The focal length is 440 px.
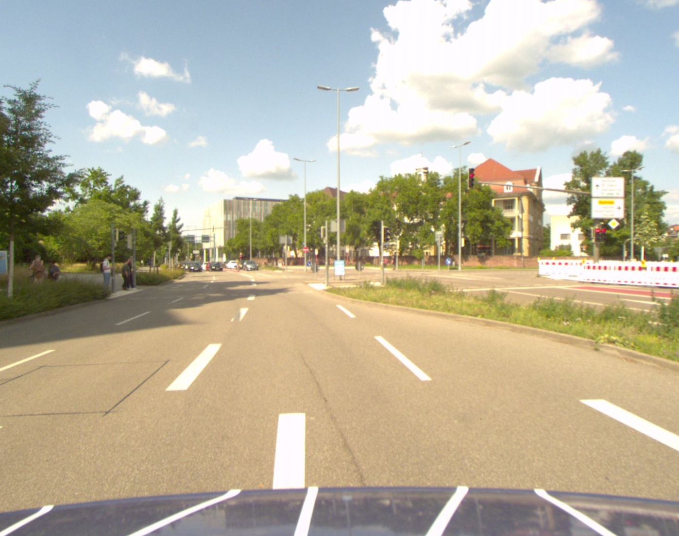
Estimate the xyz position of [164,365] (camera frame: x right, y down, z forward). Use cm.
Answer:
(-287, 159, 706)

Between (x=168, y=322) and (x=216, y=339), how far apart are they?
11.3ft

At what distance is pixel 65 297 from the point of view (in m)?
14.6

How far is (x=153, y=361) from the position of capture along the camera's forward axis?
741cm

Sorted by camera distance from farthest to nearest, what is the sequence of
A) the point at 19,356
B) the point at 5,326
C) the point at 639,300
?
the point at 639,300 > the point at 5,326 > the point at 19,356

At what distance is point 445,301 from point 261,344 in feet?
19.2

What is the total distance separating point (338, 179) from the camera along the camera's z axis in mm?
27646

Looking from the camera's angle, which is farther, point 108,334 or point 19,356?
point 108,334

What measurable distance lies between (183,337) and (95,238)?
137 ft

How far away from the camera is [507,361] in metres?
6.91

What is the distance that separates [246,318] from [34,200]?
23.8ft

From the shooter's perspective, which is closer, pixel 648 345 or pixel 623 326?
pixel 648 345

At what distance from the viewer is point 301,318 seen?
12.2 metres

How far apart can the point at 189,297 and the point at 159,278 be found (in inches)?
380

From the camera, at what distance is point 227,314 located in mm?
13740

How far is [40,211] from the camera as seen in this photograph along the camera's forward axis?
491 inches

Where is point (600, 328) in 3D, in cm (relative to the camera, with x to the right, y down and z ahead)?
(482, 113, 856)

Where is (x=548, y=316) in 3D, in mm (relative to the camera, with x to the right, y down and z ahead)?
(4167, 985, 9173)

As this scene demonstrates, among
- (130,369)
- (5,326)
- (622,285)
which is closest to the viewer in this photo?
(130,369)

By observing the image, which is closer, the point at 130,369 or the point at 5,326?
the point at 130,369

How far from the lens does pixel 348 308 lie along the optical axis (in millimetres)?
14153

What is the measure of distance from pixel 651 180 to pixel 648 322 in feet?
288

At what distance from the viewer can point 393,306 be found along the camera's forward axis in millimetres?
13516
